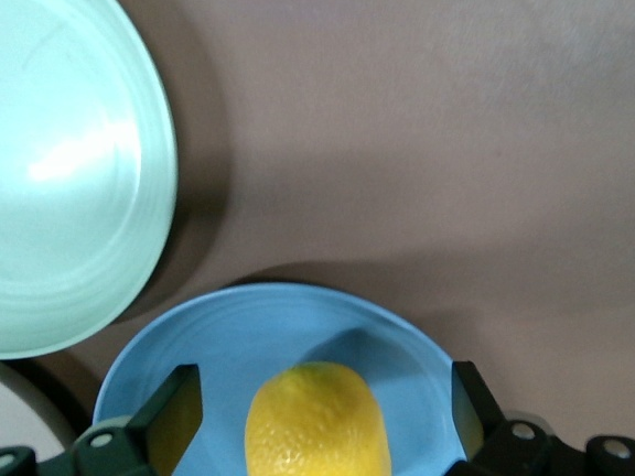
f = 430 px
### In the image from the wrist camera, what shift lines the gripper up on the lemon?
4 mm to the left / 22 mm down

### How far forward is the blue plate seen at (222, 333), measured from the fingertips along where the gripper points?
about 43 mm

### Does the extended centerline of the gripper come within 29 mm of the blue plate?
no

